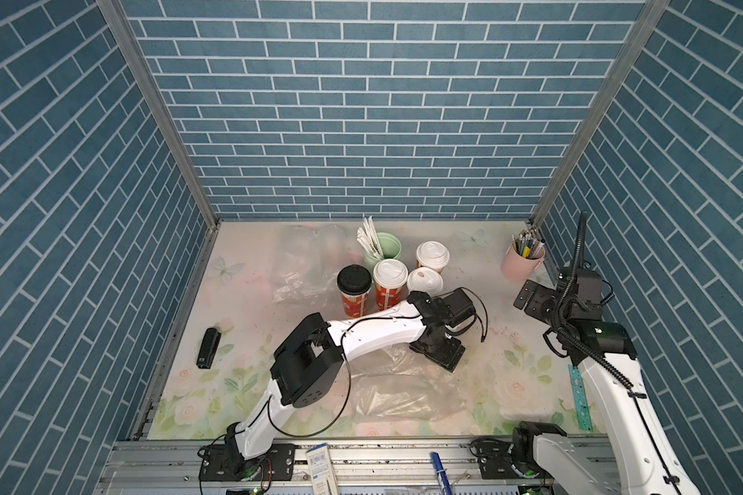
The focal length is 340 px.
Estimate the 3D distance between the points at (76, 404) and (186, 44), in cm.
82.7
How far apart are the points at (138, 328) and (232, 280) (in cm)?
28.3
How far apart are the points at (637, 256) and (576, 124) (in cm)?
42.0
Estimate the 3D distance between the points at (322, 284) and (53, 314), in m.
0.60
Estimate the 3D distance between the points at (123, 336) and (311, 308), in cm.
46.0
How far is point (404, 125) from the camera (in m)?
0.98
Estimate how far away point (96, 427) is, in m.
0.72
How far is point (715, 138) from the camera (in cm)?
63.9
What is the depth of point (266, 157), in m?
1.06
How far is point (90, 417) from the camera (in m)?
0.70
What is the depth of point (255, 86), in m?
0.90
